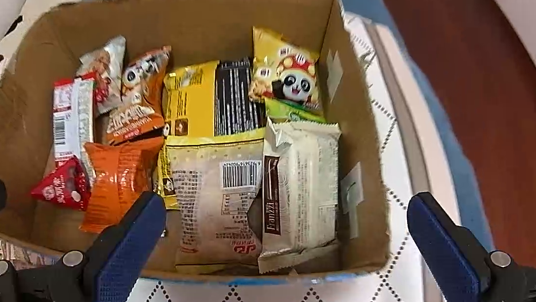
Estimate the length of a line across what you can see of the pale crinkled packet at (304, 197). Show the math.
Physical size: about 5.8 cm
Edge pixels: (263, 196), (337, 198)
Size in the image = sqrt((337 - 263)^2 + (198 - 196)^2) = 74 px
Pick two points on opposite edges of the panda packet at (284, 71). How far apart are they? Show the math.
Physical size: about 6.6 cm
Edge pixels: (253, 69), (316, 73)
Size in the image = sqrt((316 - 253)^2 + (73 - 69)^2) = 63 px
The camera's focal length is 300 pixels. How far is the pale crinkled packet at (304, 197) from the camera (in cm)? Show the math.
Distance = focal length * physical size / size in the image = 300 * 5.8 / 74 = 23.5 cm
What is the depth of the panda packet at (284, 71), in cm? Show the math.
Distance = focal length * physical size / size in the image = 300 * 6.6 / 63 = 31.4 cm
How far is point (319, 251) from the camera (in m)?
0.237
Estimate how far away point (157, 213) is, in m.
0.102
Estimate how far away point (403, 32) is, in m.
1.544
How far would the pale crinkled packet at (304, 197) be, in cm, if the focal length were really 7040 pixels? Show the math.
Distance = focal length * physical size / size in the image = 7040 * 5.8 / 74 = 551.8 cm
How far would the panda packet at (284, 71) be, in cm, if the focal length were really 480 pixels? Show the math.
Distance = focal length * physical size / size in the image = 480 * 6.6 / 63 = 50.3 cm
